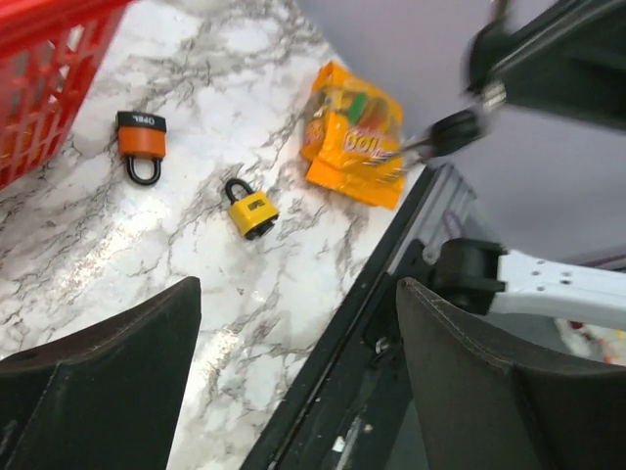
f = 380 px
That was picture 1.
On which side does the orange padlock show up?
left

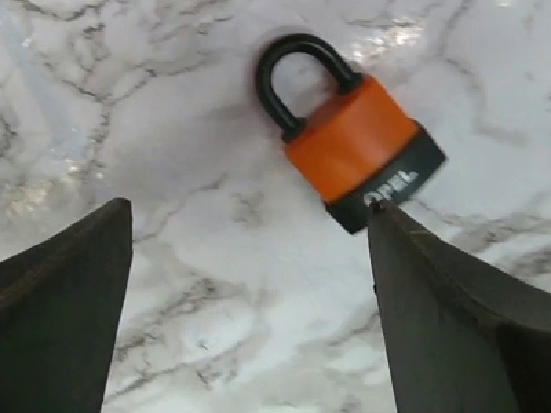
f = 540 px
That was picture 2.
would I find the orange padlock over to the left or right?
right

